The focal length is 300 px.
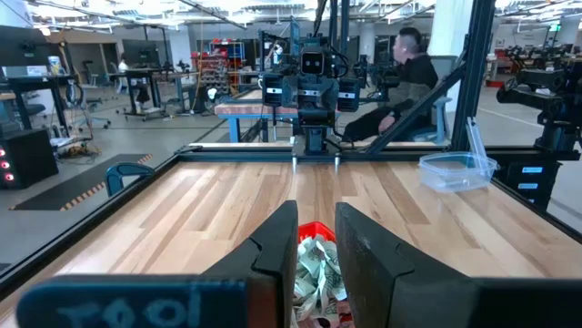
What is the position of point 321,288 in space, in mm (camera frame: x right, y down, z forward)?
(27, 119, 287)

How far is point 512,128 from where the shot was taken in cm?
266.2

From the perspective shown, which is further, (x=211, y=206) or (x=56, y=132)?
(x=56, y=132)

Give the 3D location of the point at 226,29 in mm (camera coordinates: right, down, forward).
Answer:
(-950, -1955, 4189)

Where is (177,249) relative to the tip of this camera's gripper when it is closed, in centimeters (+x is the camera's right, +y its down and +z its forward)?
(-16.9, 9.4, 29.3)

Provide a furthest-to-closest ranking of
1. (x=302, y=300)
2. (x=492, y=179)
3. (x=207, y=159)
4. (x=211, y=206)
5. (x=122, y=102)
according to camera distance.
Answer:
(x=122, y=102)
(x=207, y=159)
(x=492, y=179)
(x=211, y=206)
(x=302, y=300)

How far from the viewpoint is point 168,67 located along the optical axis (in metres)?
4.221

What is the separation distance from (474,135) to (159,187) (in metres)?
0.696

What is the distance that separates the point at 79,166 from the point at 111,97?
2.130 m

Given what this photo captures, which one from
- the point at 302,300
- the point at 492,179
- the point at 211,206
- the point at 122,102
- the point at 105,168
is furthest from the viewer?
the point at 122,102

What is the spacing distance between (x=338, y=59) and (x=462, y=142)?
0.359 metres

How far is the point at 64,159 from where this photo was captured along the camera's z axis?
3.086 meters

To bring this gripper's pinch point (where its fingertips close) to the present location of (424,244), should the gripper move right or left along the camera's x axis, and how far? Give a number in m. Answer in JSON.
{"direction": "right", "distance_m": 0.167}

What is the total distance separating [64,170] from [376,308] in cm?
349.6

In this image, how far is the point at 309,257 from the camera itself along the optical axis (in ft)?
1.037

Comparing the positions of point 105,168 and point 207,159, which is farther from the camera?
point 105,168

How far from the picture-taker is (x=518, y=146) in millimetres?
752

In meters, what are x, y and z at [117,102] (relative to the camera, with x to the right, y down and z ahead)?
(-2.758, -1.006, 4.590)

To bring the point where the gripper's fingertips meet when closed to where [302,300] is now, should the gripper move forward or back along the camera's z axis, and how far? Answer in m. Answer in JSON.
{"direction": "forward", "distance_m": 0.179}

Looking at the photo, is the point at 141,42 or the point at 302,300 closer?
the point at 302,300

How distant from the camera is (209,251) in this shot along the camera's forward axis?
0.396m

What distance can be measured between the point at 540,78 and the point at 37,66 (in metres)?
3.869

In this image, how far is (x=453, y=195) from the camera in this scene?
20.99 inches

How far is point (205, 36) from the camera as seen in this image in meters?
4.198

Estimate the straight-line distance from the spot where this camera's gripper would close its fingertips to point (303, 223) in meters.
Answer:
0.355

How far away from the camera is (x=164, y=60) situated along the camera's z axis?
4371 millimetres

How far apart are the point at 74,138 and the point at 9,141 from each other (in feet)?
3.143
